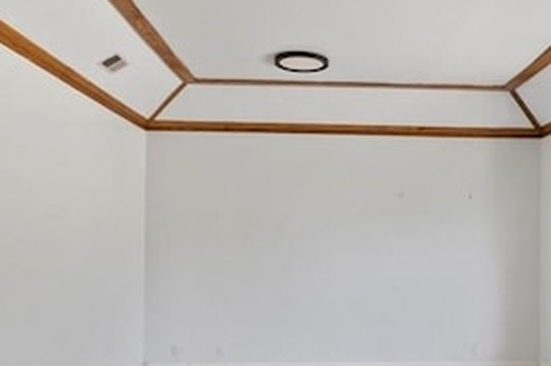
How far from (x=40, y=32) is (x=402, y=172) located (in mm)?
3530

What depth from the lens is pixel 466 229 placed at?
18.2ft

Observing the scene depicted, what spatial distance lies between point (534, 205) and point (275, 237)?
285 cm

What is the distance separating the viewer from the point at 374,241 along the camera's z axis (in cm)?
566

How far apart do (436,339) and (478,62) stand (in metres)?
2.88

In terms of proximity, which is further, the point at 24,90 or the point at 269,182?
the point at 269,182

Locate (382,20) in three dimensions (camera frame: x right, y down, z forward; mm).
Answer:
(781, -1112, 3784)

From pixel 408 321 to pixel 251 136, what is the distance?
2614mm

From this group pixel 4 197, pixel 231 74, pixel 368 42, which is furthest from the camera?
pixel 231 74

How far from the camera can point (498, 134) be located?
18.2 feet

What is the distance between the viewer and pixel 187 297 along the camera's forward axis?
5820 millimetres

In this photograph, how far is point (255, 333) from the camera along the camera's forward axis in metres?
5.70

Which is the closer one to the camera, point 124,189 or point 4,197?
point 4,197

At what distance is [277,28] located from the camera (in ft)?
13.2

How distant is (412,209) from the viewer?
5.64 metres

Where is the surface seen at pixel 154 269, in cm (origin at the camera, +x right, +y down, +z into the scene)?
(-123, 95, 589)

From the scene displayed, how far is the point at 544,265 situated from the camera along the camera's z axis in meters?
5.28

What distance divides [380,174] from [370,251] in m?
0.85

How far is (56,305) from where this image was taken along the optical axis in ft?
13.3

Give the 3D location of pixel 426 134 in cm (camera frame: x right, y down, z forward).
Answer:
(167, -51, 566)

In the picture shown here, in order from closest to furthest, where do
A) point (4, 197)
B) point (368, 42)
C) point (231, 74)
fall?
point (4, 197)
point (368, 42)
point (231, 74)

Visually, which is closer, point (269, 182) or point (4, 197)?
point (4, 197)

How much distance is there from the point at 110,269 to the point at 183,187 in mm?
1269
